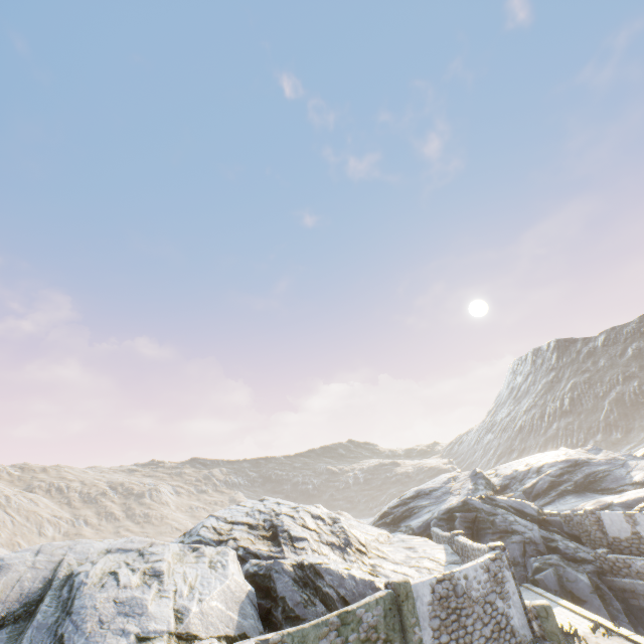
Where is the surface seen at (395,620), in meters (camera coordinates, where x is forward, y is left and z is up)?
(10.07, -2.31, -9.33)

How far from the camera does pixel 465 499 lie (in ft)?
78.4

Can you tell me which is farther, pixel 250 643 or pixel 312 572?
pixel 312 572

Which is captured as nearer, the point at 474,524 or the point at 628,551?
the point at 628,551

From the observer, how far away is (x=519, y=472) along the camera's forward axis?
32.7 meters

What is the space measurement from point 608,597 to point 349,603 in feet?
52.9

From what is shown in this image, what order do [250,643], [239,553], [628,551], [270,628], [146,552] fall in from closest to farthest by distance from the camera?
[250,643], [270,628], [146,552], [239,553], [628,551]

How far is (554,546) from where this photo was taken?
19.8 metres

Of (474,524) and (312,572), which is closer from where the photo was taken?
(312,572)

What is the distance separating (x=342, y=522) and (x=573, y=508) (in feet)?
59.4

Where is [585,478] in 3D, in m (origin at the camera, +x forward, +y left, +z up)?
(28.62, -23.39, -13.91)

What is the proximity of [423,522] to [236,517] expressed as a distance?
15.5 m

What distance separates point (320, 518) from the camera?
20562 millimetres

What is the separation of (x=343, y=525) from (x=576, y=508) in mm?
18226

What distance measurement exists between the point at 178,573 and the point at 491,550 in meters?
12.5

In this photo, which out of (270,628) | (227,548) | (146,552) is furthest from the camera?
(227,548)

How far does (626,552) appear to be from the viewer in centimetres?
1825

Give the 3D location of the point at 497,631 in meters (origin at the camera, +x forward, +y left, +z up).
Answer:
(11.67, -6.36, -11.22)

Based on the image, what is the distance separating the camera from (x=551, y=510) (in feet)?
82.8

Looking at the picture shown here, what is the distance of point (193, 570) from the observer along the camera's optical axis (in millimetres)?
11336

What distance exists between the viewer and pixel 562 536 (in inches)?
827

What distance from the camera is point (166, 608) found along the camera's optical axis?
9.13 meters

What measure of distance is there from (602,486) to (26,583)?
38.0 m
